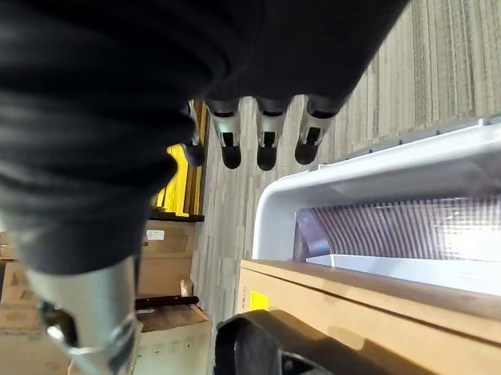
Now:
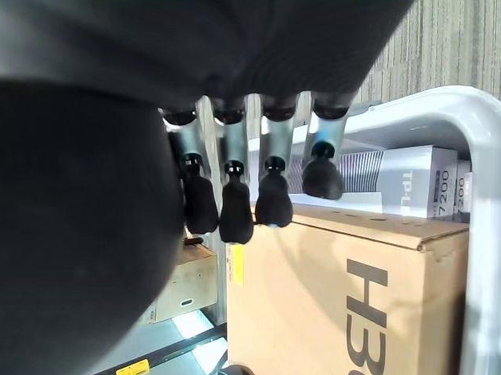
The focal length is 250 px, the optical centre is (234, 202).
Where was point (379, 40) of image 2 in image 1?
on the gripper
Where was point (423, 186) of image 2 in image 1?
out of view
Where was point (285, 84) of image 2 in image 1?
on the gripper
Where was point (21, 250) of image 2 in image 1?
on the gripper
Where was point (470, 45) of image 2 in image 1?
out of view
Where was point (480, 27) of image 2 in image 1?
out of view
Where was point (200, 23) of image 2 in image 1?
on the gripper
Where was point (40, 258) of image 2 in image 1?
on the gripper
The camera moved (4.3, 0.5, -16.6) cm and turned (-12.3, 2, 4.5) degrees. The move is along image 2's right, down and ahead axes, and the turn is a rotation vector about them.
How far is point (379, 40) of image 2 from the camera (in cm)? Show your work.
Match in image 1: it moves with the camera, so can't triangulate
Depth by eye ≈ 6.5 cm
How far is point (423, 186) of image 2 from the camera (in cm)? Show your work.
Match in image 1: out of view, so can't triangulate
Depth by eye ≈ 23.1 cm
